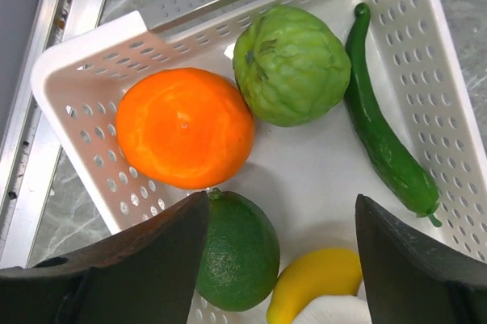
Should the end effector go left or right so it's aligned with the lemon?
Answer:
right
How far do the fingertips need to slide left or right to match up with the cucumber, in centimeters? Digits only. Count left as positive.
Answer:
-7.1
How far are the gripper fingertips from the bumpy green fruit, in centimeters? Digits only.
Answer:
8.2
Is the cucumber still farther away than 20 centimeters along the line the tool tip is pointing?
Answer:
No
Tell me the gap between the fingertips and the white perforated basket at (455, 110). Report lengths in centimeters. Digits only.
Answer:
12.1
